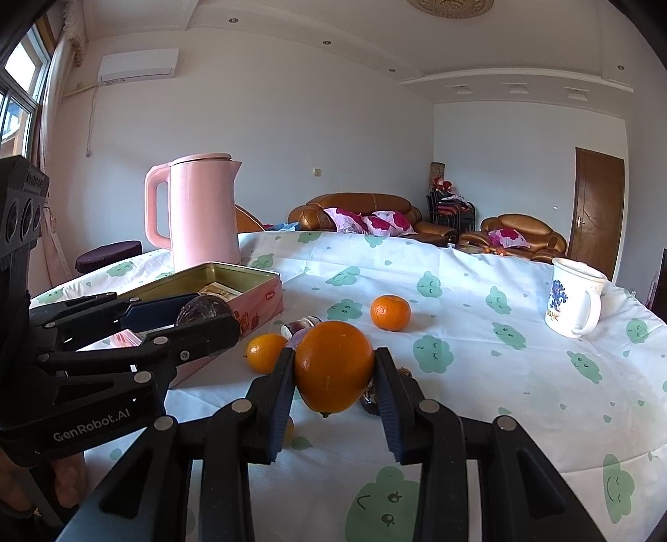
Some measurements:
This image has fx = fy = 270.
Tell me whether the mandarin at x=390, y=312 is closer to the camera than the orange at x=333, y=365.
Nope

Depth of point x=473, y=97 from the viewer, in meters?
3.33 meters

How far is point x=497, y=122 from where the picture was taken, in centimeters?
325 centimeters

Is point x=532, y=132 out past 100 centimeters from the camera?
Yep

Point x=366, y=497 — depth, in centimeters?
11 centimeters

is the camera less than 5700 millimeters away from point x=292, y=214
Yep

